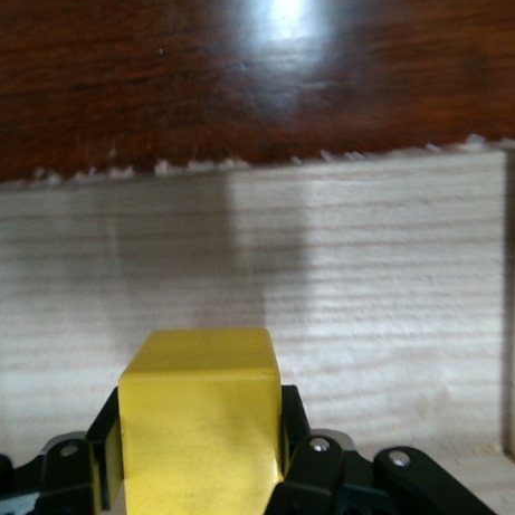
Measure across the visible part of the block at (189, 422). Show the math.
Physical size ≈ 4.9 cm
Opposite edges: (122, 424), (279, 421)
Apparent size = sqrt((279 - 122)^2 + (424 - 421)^2) = 157 px
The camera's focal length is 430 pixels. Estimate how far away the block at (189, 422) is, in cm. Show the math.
Depth = focal length * physical size / apparent size = 430 * 4.9 / 157 = 13.4 cm
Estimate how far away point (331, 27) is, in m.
0.154
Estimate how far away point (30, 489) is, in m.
0.105
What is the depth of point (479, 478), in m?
0.190
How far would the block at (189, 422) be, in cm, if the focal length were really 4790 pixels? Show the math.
Depth = focal length * physical size / apparent size = 4790 * 4.9 / 157 = 149.5 cm
